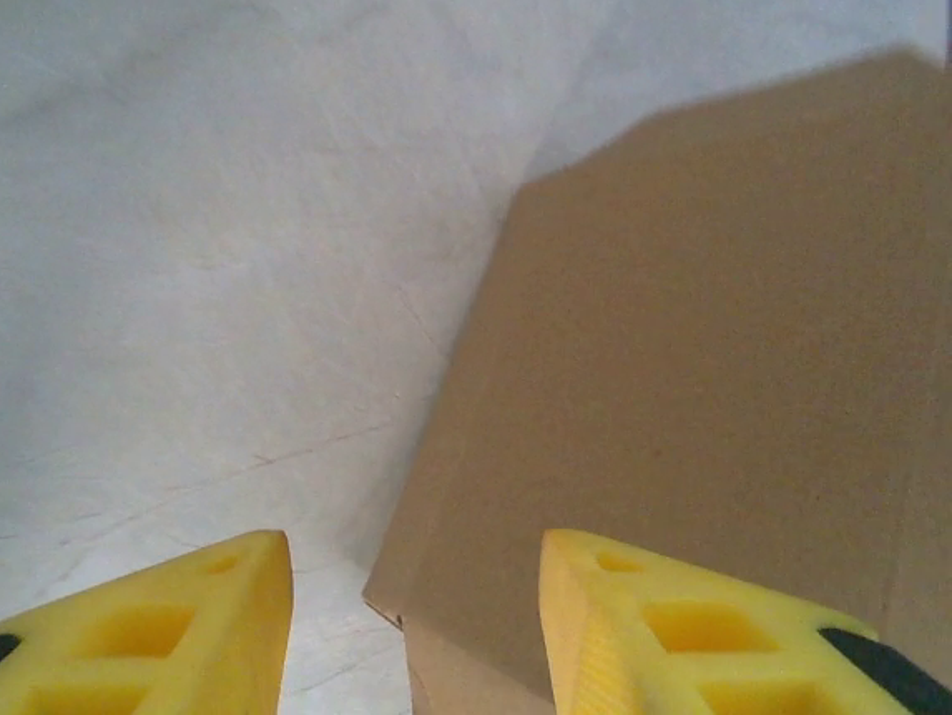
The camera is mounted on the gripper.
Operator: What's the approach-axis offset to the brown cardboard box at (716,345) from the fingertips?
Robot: Roughly 4 inches.
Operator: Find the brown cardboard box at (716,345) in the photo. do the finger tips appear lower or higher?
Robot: In the photo, the finger tips appear lower than the brown cardboard box at (716,345).
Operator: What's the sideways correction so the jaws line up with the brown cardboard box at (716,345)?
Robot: Around 3 inches right.
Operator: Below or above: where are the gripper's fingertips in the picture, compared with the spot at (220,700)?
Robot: In the picture, the gripper's fingertips are above the spot at (220,700).
